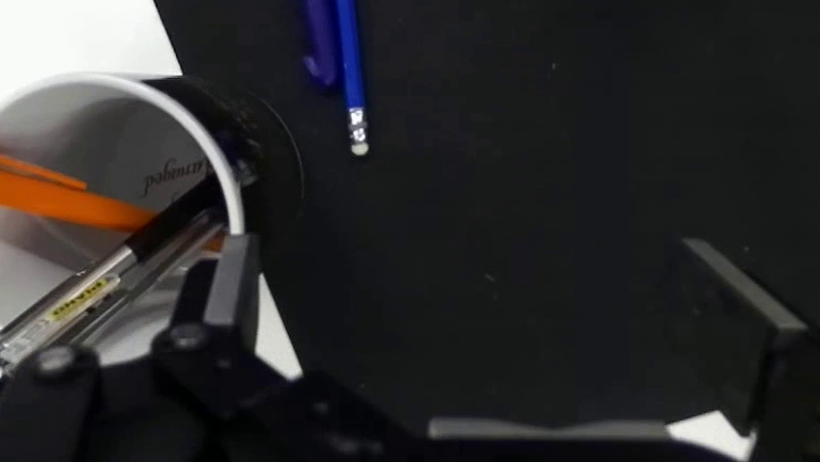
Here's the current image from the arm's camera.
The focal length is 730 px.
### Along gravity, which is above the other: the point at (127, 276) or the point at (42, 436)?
the point at (42, 436)

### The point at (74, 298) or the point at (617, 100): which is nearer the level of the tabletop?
the point at (617, 100)

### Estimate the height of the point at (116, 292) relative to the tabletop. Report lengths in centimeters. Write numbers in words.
eight centimetres

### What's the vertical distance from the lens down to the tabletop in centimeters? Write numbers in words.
twenty-nine centimetres

